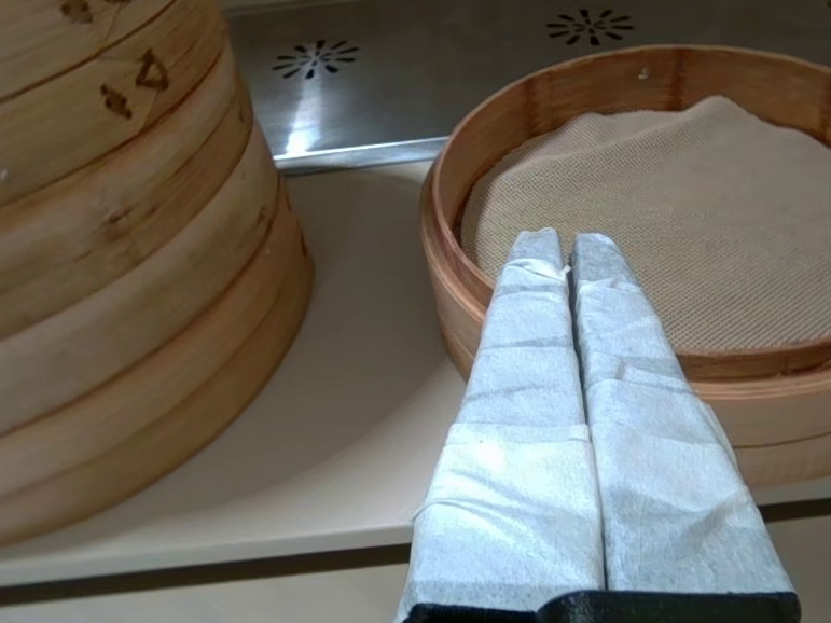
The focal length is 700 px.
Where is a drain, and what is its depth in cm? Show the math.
Location: (313, 57)
Opposite edges: (273, 68), (358, 50)
Size in the image = sqrt((358 - 273)^2 + (68 - 50)^2) = 87 px
Actual size ≈ 7.5 cm
Distance from the camera = focal length * actual size / size in the image = 700 * 7.5 / 87 = 60.3 cm
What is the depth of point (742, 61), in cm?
42.5
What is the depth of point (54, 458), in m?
0.30
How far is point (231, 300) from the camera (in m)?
0.34
